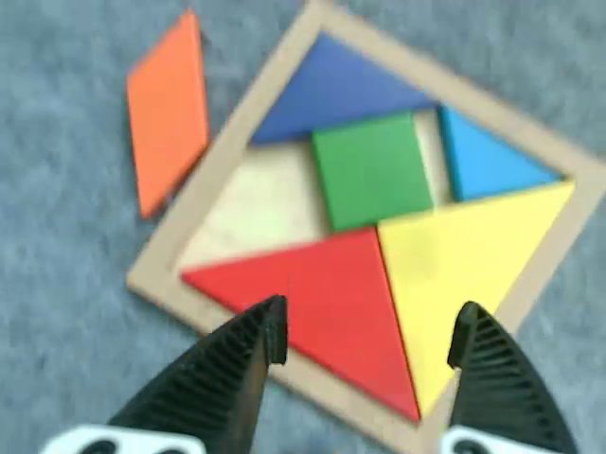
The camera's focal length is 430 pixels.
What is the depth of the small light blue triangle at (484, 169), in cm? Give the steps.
True size ≈ 2.4 cm
Endpoints: (466, 200), (502, 139)
Size in pixels = √((502 - 466)² + (200 - 139)²) = 71 px
Depth = focal length × true size / size in pixels = 430 × 2.4 / 71 = 14.5 cm
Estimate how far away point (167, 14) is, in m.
0.158
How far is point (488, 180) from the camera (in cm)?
14.5
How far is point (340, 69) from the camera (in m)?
0.148
